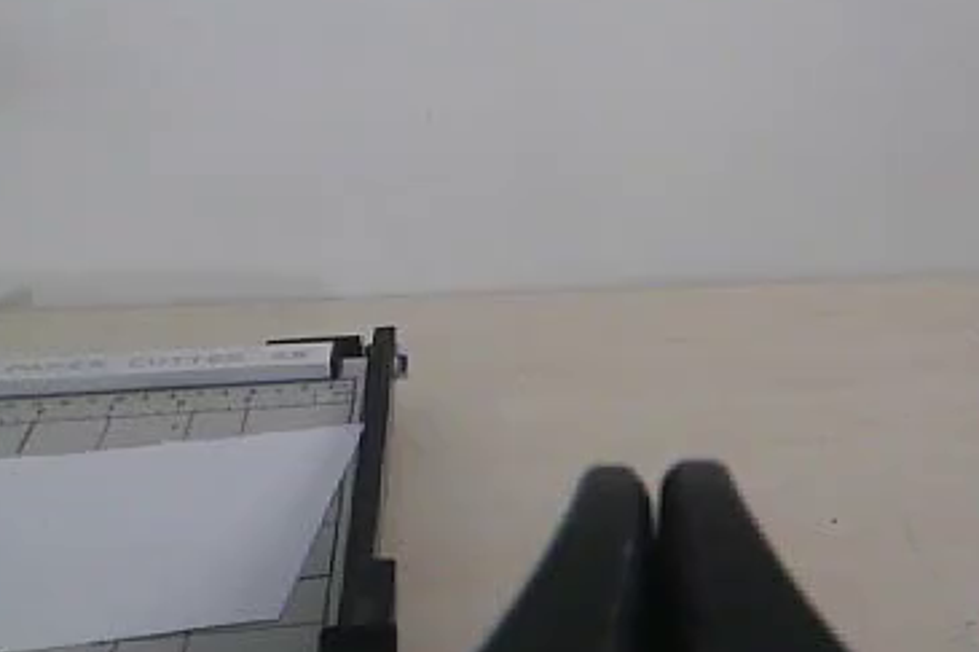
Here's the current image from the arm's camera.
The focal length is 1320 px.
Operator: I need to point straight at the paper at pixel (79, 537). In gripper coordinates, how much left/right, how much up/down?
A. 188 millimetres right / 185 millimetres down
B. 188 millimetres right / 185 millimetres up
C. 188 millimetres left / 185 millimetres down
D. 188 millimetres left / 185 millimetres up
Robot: C
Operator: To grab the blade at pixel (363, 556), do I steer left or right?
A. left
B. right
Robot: A
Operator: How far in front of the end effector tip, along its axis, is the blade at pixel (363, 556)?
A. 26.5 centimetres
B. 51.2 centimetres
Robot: A
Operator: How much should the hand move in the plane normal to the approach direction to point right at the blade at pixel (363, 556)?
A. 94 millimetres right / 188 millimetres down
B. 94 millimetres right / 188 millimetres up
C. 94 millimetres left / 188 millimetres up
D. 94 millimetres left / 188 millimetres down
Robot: D
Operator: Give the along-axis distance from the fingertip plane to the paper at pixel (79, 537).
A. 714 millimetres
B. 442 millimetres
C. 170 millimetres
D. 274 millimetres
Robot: D
